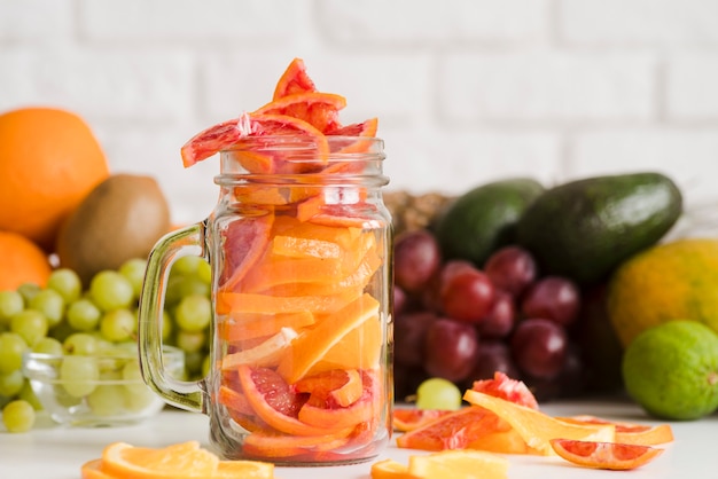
Work out how far the avocado @ [598, 222] is from the camera's viewpoint. Round it.
=> Approximately 33 inches.
Camera-to-glass bowl range? Round it.
=> Approximately 29 inches.
Tell me how far it is between the orange slice @ [539, 423] and the glass bowl @ [98, 385]. Round it.
=> Approximately 8 inches.
Given the orange slice @ [539, 423] and the surface at [460, 277], return the one farther from the camera.
=> The surface at [460, 277].
Is it the case that the surface at [254, 303] is closer to the camera than the surface at [129, 385]? (yes/no)
=> Yes.
Checking: how far is the surface at [129, 385] from the avocado @ [598, 222]? Round it.
=> Approximately 11 inches.
Work out how far the surface at [254, 303] is from the surface at [114, 244]. Round it.
=> Approximately 9 inches.
Along the viewing direction, how far away is the surface at [114, 244]? Round it.
=> Approximately 33 inches.
